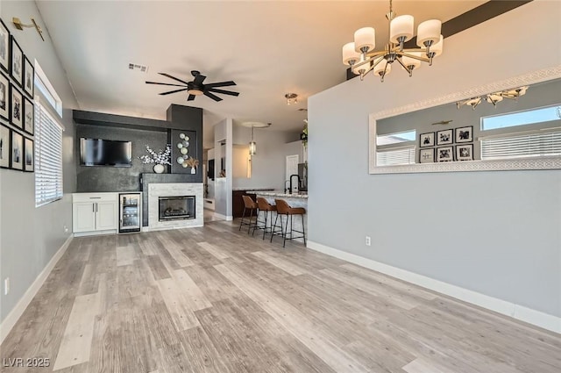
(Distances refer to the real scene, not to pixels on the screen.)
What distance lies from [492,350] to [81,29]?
5.38 m

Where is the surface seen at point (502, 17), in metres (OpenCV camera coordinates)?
(2.03, -1.54, 2.42)

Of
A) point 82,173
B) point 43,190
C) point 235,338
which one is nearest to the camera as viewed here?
point 235,338

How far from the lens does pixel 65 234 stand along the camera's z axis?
184 inches

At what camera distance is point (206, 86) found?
461 centimetres

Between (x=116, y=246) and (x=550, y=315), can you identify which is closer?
(x=550, y=315)

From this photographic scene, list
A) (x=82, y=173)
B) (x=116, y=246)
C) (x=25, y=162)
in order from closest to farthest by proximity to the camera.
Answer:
(x=25, y=162)
(x=116, y=246)
(x=82, y=173)

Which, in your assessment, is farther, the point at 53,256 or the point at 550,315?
the point at 53,256

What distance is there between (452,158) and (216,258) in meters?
3.37

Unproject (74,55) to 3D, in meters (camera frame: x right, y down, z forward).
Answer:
(-3.20, -2.03, 4.12)

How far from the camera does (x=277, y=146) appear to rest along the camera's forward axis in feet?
32.3

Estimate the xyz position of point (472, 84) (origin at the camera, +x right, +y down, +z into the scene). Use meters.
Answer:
(1.88, -1.00, 2.60)

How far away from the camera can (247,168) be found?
9383 millimetres

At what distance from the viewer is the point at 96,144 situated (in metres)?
6.20

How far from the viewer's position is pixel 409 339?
1.99 metres

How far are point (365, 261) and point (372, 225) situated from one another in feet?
1.70

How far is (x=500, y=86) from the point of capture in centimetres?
241

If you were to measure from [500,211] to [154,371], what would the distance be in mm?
3034

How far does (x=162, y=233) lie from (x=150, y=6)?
4.62m

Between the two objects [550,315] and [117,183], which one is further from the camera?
[117,183]

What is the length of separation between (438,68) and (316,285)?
2736 millimetres

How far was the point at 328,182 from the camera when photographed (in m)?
4.30

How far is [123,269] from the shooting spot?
3545 millimetres
